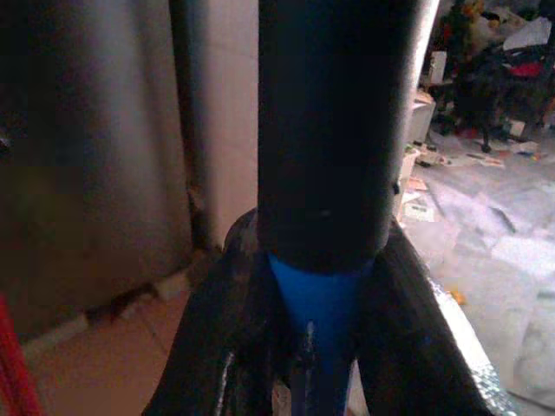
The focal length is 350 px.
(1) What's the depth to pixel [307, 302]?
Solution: Depth: 2.6 inches.
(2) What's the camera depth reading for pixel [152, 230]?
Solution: That's 37.9 inches.
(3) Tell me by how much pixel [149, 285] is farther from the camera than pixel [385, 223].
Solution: 38.5 inches, approximately.
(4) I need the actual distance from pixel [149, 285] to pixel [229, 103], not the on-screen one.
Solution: Looks like 22.8 inches.
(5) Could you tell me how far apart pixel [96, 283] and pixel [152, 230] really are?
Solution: The distance is about 7.5 inches.
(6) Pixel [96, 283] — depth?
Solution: Close to 35.9 inches.
